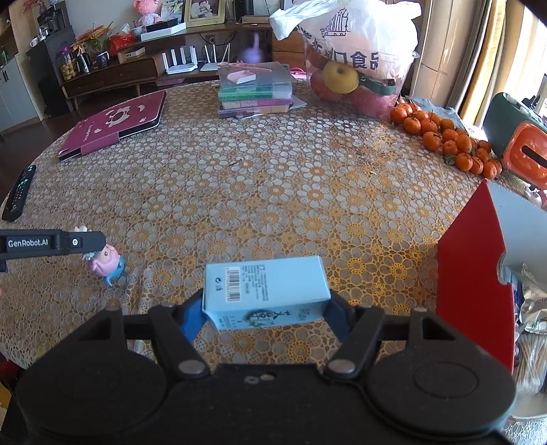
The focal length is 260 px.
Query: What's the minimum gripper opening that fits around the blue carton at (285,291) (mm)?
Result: About 35 millimetres
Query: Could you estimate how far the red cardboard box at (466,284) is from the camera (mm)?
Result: About 173 millimetres
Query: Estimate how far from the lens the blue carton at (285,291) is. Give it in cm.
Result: About 12.4 centimetres
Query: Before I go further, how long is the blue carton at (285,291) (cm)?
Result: About 6.3 centimetres
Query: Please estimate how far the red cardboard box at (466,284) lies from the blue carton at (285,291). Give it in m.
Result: About 0.176 metres
